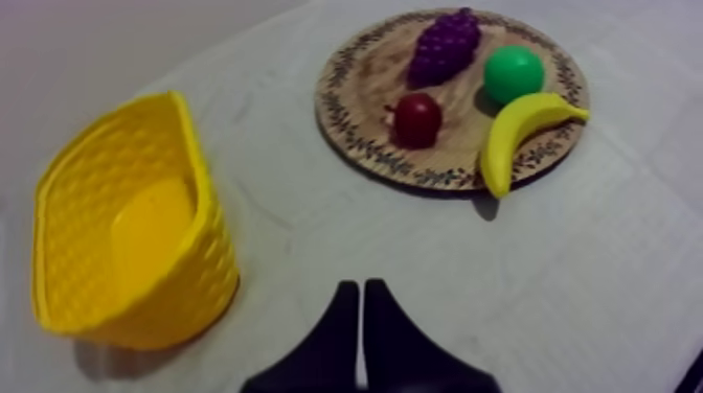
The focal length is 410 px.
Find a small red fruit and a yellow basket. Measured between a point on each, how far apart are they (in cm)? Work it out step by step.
Small red fruit: at (418, 111), depth ≈ 37.3 cm
Yellow basket: at (162, 241), depth ≈ 39.3 cm
Difference across the image ≈ 29.2 cm
Depth difference = 39.3 - 37.3 = 2.0 cm
Total distance = √(difference across the image² + depth difference²) = √(29.2² + 2.0²) = 29.3 cm
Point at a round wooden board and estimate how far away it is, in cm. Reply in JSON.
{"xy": [362, 88], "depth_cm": 45.8}
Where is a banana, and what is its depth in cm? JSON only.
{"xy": [540, 110], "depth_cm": 35.3}
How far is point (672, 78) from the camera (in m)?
0.372
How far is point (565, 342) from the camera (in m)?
0.264
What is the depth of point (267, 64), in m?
0.543
